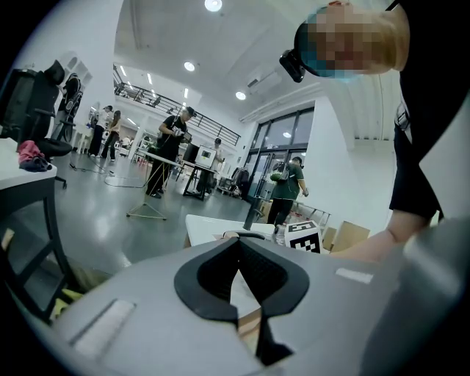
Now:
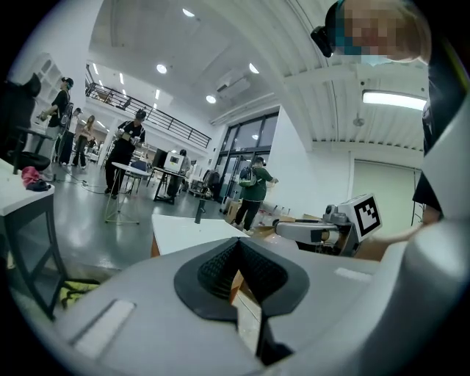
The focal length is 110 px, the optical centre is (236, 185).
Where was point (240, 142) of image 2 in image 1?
[271, 139]
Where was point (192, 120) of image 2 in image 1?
[221, 117]
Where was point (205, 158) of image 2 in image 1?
[235, 156]
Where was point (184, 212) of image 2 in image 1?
[211, 209]
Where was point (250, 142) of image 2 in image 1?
[282, 139]
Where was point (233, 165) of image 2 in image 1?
[263, 163]
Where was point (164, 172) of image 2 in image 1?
[195, 167]
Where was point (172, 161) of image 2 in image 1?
[203, 156]
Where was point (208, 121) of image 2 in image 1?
[238, 118]
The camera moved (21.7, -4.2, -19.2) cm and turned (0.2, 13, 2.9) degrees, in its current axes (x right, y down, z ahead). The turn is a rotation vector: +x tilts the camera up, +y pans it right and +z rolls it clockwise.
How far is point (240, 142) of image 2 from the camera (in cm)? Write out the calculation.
Match in image 1: (271, 139)
Lens distortion: small
Corrected for the turn = (271, 139) rotated by (-0.2, -13, -2.9) degrees = (243, 140)
Parallax in x = 243 - 240 = 3 px, too small to triangulate
Depth by eye ≈ 519.8 cm
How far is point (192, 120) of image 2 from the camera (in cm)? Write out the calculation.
Match in image 1: (221, 117)
Lens distortion: too large to triangulate
Depth by eye ≈ 558.9 cm
